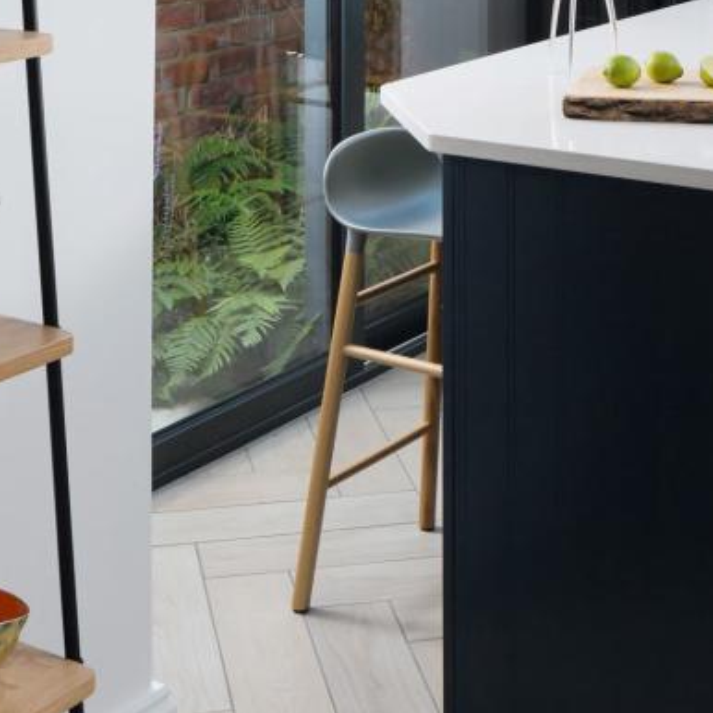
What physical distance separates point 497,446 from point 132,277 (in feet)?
1.96

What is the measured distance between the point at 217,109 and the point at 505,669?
5.27 feet

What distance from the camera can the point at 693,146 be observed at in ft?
8.37

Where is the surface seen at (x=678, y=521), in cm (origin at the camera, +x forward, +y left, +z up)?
(257, -45, -23)

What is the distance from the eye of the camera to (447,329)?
2727 millimetres

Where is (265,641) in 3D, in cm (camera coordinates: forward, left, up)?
(327, 16, -49)

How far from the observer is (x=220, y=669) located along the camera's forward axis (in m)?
3.17

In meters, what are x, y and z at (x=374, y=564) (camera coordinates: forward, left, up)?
(3.57, -0.03, -0.39)

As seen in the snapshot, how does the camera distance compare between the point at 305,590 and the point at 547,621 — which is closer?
the point at 547,621

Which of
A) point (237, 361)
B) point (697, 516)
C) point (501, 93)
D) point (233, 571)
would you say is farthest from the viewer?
point (237, 361)

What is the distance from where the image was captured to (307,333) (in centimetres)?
442

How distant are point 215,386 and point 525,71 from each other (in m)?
1.21

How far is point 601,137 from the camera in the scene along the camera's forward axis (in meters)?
2.60

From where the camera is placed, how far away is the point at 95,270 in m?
2.45

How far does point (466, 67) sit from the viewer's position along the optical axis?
10.8 feet

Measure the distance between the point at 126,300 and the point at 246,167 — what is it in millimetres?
1616

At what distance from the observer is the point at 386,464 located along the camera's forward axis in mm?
4091

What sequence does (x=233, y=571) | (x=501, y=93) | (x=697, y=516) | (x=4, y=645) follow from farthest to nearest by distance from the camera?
(x=233, y=571)
(x=501, y=93)
(x=697, y=516)
(x=4, y=645)

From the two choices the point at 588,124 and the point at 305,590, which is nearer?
the point at 588,124

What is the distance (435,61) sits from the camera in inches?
185

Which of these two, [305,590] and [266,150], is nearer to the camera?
[305,590]

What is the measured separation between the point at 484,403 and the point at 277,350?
1639 mm

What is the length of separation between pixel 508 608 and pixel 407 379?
1930 mm
